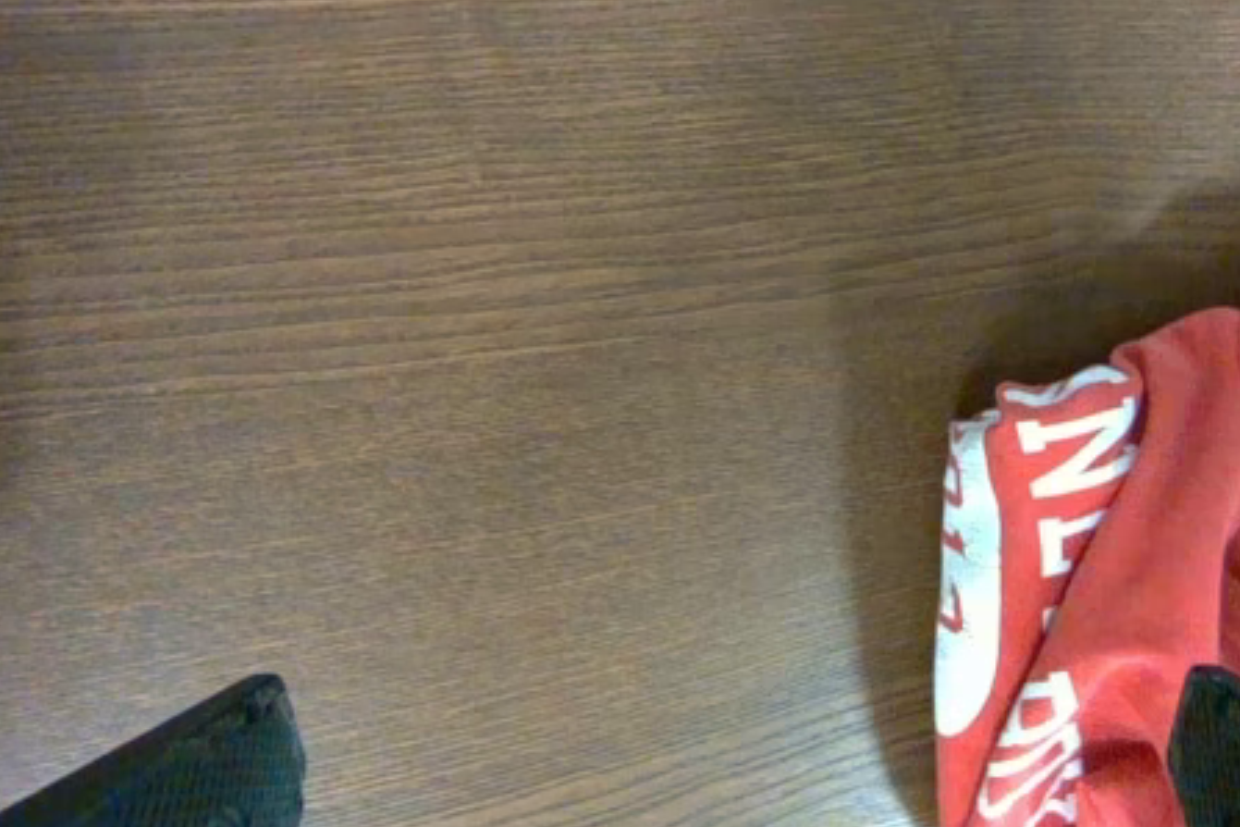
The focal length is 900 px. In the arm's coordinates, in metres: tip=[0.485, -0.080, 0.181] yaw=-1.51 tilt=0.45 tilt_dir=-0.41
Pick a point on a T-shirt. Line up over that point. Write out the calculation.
T-shirt: at (1213, 512)
Going straight down, the gripper lands at: (608, 473)
Error right in the image ~ 0.182 m
Error up in the image ~ -0.009 m
Image right, in the arm's axes = (cos(yaw), sin(yaw)) = (cos(-1.51), sin(-1.51)) = (0.061, -0.998)
Image up, in the arm's axes = (-sin(yaw), cos(yaw)) = (0.998, 0.061)
Move = error right * image right + error up * image up = 0.182 * (0.061, -0.998) + (-0.009) * (0.998, 0.061) = (0.002, -0.182) m
Goal = tip + move = (0.485, -0.080) + (0.002, -0.182) = (0.487, -0.262) m
Distance to move = sqrt(0.002**2 + (-0.182)**2) = 0.182 m
Lined up already (within 0.02 m)? 0.182 >= 0.02, so no
